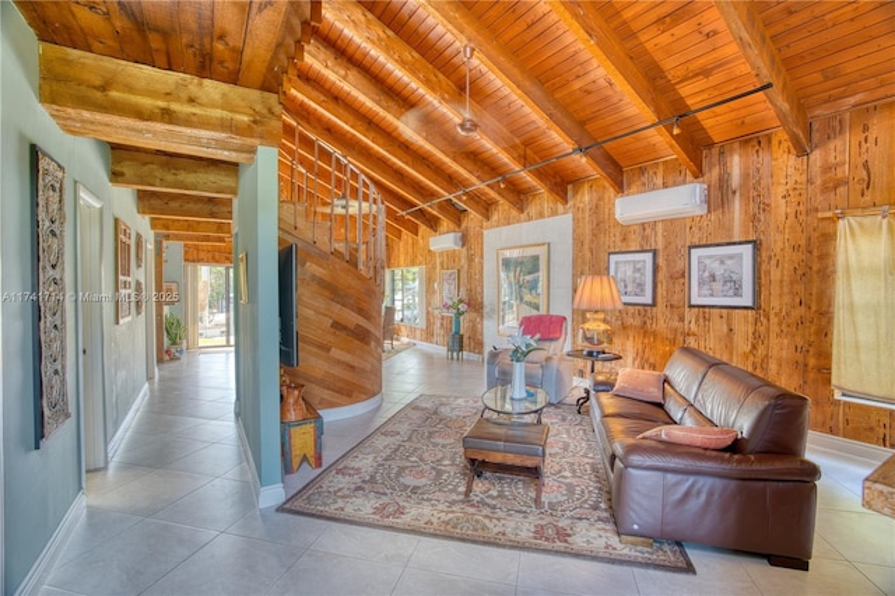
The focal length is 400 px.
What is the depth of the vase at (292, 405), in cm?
315.4
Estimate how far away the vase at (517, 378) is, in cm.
339.5
